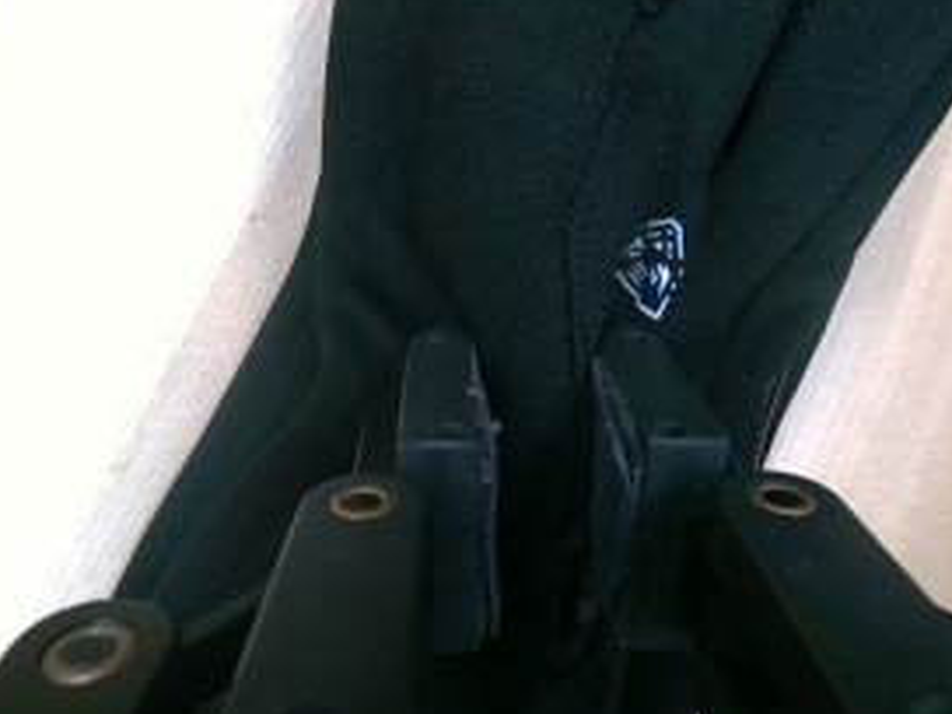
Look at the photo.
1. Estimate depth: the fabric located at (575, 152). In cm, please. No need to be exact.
I'd say 9cm.
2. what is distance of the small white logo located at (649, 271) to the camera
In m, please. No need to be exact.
Depth: 0.10m.
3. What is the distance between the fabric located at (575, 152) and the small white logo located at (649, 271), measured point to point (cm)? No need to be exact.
It's about 2cm.
